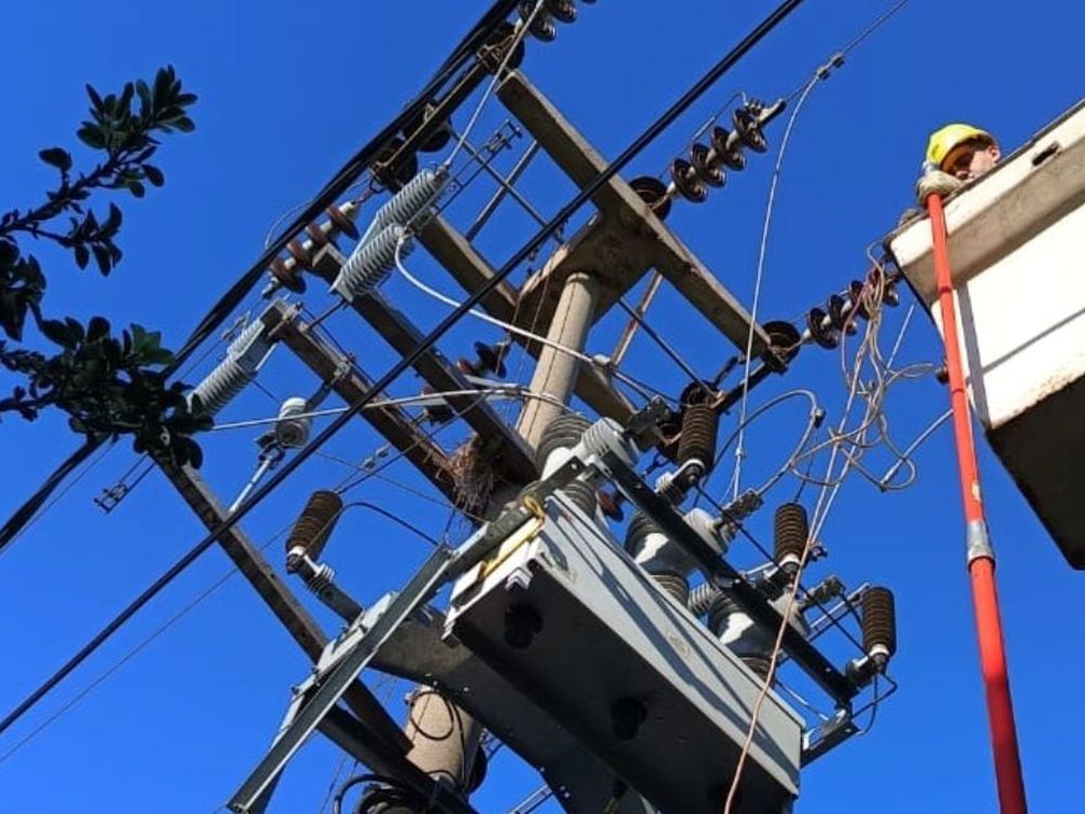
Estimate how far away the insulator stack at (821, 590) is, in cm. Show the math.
Edge pixels: (802, 608), (845, 587)
Physical size ≈ 23.5 cm
Apparent size = √((845 - 802)² + (608 - 587)²) = 48 px
Focal length ≈ 1440 px
Distance from the camera = focal length · physical size / apparent size = 1440 · 23.5 / 48 = 705.0 cm
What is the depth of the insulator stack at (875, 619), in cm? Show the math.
Edge pixels: (878, 585), (881, 659)
Physical size ≈ 33.2 cm
Apparent size = √((881 - 878)² + (659 - 585)²) = 74 px
Distance from the camera = focal length · physical size / apparent size = 1440 · 33.2 / 74 = 646.1 cm
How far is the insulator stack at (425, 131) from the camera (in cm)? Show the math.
Edge pixels: (448, 115), (418, 151)
Physical size ≈ 28.5 cm
Apparent size = √((448 - 418)² + (151 - 115)²) = 47 px
Distance from the camera = focal length · physical size / apparent size = 1440 · 28.5 / 47 = 873.2 cm
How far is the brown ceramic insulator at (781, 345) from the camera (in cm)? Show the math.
Edge pixels: (768, 321), (785, 365)
Physical size ≈ 30.9 cm
Apparent size = √((785 - 768)² + (365 - 321)²) = 47 px
Distance from the camera = focal length · physical size / apparent size = 1440 · 30.9 / 47 = 946.7 cm
